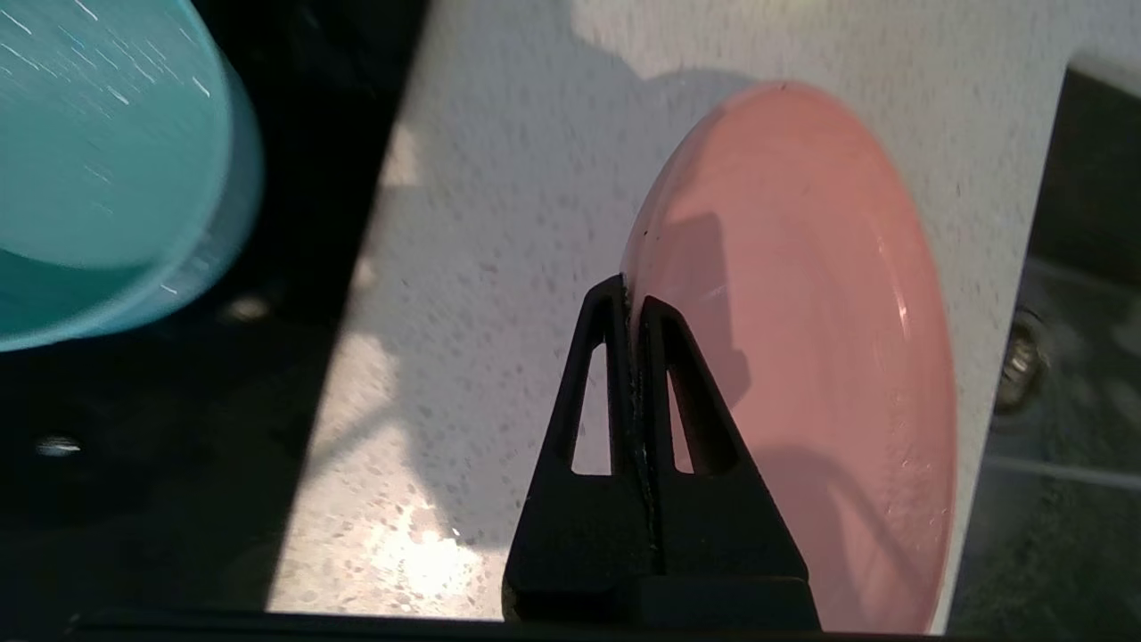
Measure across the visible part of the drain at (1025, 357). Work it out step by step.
Real size ≈ 9.1 cm
Opposite edges: (1014, 412), (1034, 316)
Apparent size = √((1034 - 1014)² + (412 - 316)²) = 98 px
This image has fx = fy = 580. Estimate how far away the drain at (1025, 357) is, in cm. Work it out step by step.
Depth = focal length × real size / apparent size = 580 × 9.1 / 98 = 53.9 cm
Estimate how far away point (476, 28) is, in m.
0.213
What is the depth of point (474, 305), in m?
0.207
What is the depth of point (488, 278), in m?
0.209
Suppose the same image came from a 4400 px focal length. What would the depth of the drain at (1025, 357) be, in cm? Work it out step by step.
Depth = focal length × real size / apparent size = 4400 × 9.1 / 98 = 408.6 cm
